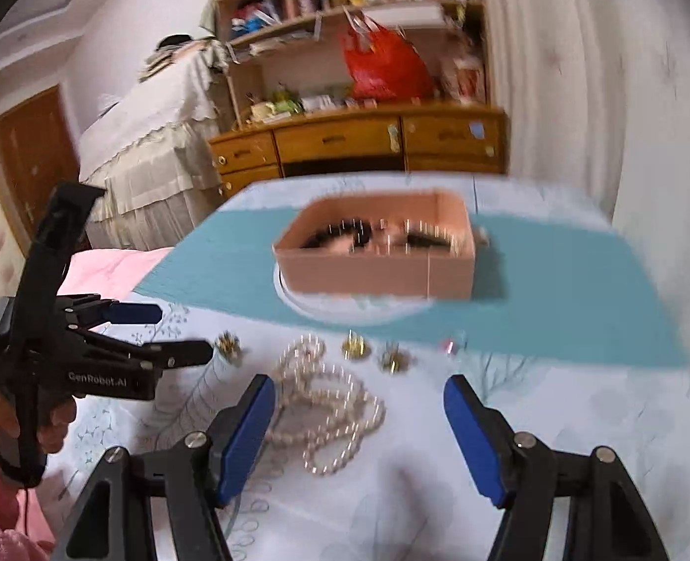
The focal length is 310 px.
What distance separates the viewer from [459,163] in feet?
3.048

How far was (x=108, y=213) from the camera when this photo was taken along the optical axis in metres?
1.472

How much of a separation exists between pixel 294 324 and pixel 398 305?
9.1cm

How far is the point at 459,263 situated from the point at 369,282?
78 mm

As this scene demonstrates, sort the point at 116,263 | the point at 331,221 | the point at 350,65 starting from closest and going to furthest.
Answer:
1. the point at 331,221
2. the point at 116,263
3. the point at 350,65

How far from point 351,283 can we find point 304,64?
1.555m

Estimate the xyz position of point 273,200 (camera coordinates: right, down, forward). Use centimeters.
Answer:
(-12.5, -13.9, 50.6)

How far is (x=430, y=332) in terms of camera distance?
223 millimetres

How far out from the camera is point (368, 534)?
11.7cm

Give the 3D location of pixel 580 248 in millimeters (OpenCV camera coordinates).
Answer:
(271, -42, 272)

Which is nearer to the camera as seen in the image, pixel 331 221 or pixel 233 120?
pixel 331 221

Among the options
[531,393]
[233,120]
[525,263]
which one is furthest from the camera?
[233,120]

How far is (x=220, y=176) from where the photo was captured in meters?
1.250

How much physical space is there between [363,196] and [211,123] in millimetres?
1303

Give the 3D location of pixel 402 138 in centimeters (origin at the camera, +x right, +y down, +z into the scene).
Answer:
(19.0, -48.7, 94.3)

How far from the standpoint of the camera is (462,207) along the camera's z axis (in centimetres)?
28.1

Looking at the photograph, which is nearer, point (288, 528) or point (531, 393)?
point (288, 528)

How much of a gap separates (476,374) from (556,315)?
0.098m

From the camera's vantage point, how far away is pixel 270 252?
36.2cm

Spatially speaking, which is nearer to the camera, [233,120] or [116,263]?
[116,263]

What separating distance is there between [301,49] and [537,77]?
110.0 cm

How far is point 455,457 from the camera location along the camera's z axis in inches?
5.65

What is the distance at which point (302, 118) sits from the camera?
1003mm
